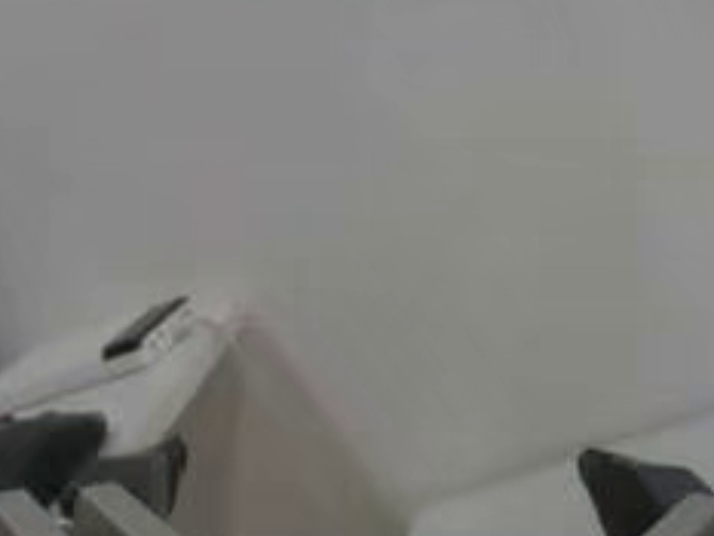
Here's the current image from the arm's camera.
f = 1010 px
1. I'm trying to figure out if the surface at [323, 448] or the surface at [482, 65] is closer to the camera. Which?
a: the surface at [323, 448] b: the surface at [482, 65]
b
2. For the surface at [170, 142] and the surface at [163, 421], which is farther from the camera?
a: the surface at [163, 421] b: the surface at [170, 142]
b
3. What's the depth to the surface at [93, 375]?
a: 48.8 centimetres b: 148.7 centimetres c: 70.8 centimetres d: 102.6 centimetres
c
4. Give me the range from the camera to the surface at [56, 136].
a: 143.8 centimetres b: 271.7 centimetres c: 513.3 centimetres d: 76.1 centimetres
d
